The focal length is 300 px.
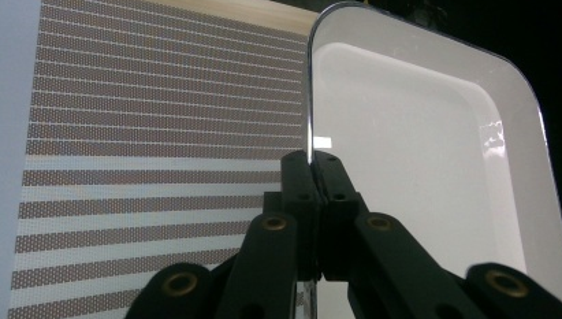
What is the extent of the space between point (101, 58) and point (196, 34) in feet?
0.29

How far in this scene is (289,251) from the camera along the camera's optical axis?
0.06 m

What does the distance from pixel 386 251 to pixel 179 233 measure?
210mm

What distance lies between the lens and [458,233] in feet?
0.62

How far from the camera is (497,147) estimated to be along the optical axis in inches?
8.55

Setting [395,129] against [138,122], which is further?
[138,122]

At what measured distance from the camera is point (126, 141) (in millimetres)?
240

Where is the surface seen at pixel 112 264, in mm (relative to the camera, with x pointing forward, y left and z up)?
(217, 124, -78)

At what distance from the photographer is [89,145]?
22.9 centimetres

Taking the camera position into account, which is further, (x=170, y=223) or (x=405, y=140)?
(x=170, y=223)

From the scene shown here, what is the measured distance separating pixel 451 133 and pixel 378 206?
8.4 centimetres

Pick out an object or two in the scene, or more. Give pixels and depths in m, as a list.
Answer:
- striped mat (160, 130): 0.253 m
- white tray (425, 158): 0.194 m

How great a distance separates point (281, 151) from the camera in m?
0.30

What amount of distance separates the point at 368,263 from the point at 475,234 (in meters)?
0.17

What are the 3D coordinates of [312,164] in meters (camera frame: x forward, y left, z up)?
(0.107, -0.011, -0.002)

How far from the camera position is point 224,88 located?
288 millimetres

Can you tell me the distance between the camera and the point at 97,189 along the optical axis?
8.83 inches

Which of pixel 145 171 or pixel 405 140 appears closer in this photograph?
pixel 405 140
